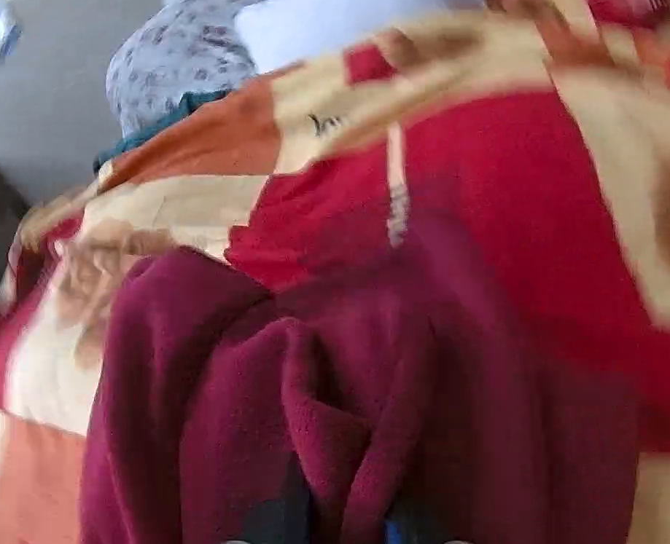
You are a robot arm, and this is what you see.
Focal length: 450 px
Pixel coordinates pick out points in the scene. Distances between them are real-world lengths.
1. Tell me how far it is between pixel column 65, row 127 and pixel column 597, row 6.
1.519m
2. Tell me how far it is between pixel column 504, row 280 and pixel column 633, row 140.
0.142m
3. Tell me how far it is between pixel column 90, row 298 and pixel column 319, row 419.
0.347m
4. Quick one: pixel column 504, row 280 or pixel column 319, row 419, which is farther out from the camera?
Pixel column 504, row 280
5. How much distance separates the camera from pixel column 65, row 127?
1.296m
6. Would you say pixel column 46, row 312 lies more than 0.3m from where the camera is?
Yes
7. From the camera, how far is pixel column 597, row 6?
0.449m
